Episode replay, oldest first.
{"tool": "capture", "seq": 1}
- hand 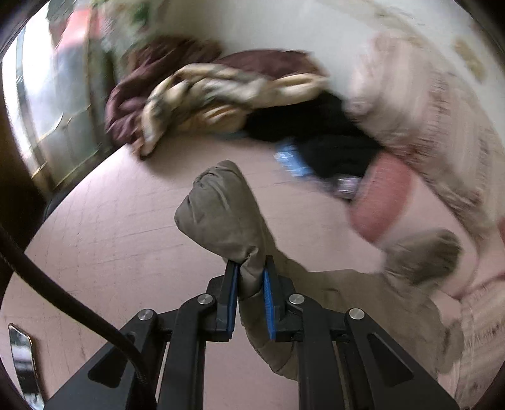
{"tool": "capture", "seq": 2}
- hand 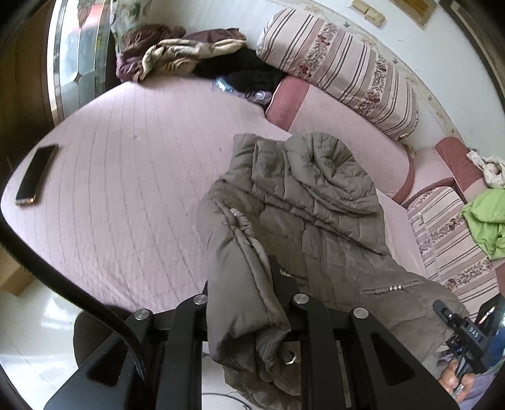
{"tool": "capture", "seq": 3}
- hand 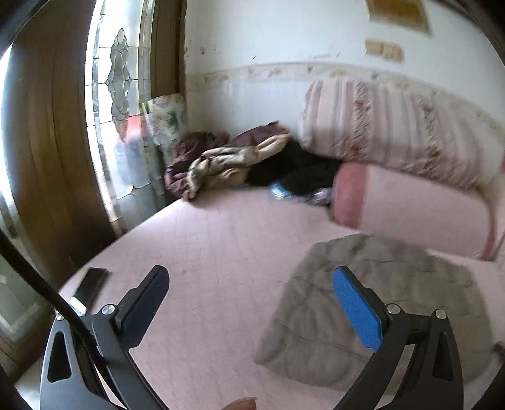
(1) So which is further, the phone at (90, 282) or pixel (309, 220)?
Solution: pixel (309, 220)
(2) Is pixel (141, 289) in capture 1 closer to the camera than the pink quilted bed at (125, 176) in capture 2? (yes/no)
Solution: Yes.
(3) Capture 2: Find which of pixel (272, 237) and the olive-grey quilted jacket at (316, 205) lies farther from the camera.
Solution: olive-grey quilted jacket at (316, 205)
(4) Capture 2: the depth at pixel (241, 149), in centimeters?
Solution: 43.0
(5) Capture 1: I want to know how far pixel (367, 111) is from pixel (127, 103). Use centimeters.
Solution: 54.4
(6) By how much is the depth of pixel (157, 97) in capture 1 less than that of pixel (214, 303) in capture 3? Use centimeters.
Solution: 4.8
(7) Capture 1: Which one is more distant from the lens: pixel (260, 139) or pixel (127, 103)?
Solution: pixel (260, 139)
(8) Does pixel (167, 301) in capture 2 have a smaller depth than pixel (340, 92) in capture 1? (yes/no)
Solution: Yes.
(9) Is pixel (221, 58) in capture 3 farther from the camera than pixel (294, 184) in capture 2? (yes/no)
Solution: Yes.
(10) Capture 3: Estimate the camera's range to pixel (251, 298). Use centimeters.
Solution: 36.2
